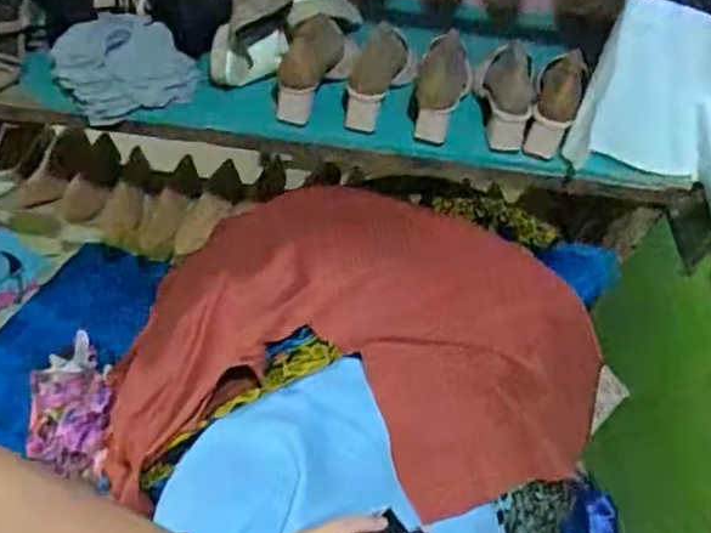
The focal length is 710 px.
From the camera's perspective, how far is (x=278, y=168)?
4.888 ft

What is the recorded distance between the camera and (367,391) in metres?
0.770

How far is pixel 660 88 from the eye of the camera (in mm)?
953

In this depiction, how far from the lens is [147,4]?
1.085m

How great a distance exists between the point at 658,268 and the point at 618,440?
31.1 cm

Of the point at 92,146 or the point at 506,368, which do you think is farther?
the point at 92,146

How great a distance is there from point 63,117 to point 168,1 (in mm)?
243

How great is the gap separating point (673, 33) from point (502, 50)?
0.765 feet

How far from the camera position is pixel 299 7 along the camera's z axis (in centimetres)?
106.1

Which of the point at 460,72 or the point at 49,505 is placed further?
the point at 460,72

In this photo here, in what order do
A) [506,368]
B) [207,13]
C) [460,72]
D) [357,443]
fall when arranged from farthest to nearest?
1. [207,13]
2. [460,72]
3. [506,368]
4. [357,443]

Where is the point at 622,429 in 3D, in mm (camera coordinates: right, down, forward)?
(452, 276, 1223)

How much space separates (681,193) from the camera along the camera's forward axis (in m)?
1.052

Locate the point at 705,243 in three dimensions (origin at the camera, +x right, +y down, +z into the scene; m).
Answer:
(0.515, -0.034, 1.068)

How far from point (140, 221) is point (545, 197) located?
0.800m

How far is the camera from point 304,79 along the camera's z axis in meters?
1.054

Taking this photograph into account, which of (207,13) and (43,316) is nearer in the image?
(207,13)

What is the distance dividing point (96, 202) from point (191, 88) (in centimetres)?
43.7

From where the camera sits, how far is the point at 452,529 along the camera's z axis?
0.714 m

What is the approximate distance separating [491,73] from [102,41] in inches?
22.58

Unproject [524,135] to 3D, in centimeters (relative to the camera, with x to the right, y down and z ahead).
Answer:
(23.7, -18.5, 101.1)

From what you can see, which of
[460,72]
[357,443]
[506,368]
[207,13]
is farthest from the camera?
[207,13]

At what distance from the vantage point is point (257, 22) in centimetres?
96.9
